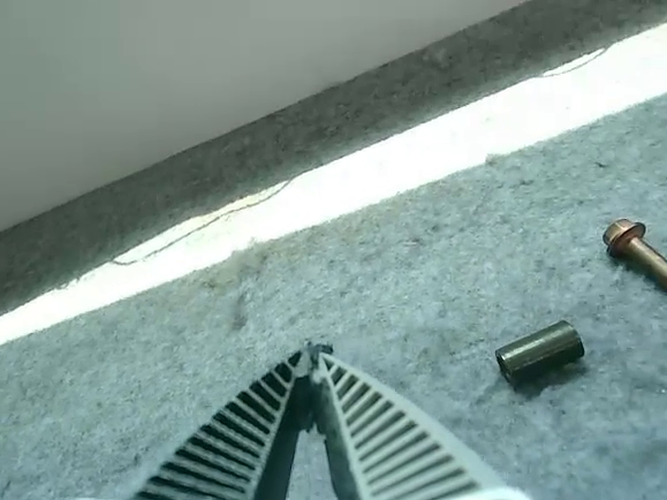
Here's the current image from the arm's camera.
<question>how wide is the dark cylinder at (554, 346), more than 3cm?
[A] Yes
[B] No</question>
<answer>B</answer>
